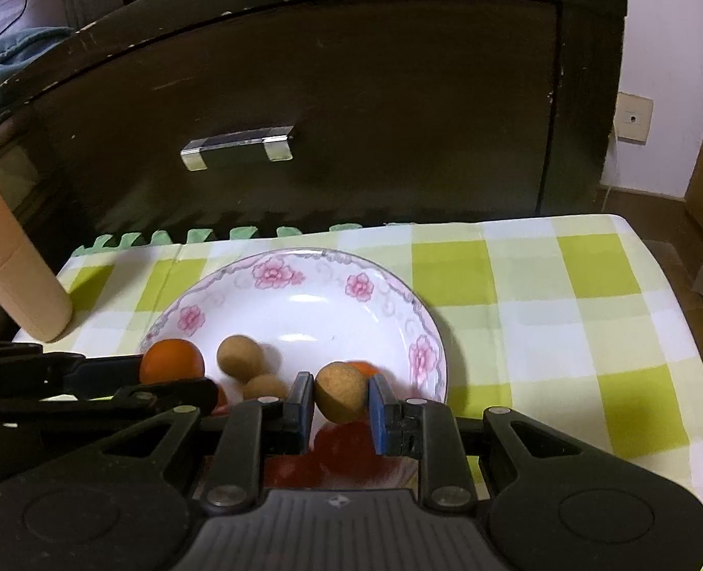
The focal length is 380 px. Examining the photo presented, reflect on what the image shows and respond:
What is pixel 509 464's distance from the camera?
6.5 centimetres

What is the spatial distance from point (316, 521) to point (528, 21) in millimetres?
254

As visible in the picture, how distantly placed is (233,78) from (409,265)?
0.18 m

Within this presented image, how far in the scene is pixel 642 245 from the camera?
0.23 meters

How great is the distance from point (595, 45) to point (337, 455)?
27.7cm

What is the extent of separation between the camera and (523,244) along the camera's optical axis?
25.6 centimetres

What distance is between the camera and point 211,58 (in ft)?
0.71

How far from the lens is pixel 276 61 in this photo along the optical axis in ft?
0.71

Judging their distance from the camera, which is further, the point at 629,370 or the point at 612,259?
the point at 612,259

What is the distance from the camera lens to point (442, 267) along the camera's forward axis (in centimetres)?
25.8

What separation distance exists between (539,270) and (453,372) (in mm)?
98

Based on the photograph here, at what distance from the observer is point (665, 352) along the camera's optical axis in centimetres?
17.9

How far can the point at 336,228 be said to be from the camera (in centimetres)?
30.6

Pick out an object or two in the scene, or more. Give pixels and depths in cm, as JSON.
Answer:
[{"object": "wall socket", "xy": [633, 118], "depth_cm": 50.5}, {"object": "table", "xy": [529, 297], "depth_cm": 23.0}]

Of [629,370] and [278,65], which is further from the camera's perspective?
[278,65]

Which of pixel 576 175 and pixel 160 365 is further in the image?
pixel 576 175

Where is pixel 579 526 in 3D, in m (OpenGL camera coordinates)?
(0.036, -0.037, -0.043)

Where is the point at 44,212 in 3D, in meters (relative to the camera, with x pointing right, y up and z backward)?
(-0.362, 0.090, -0.339)
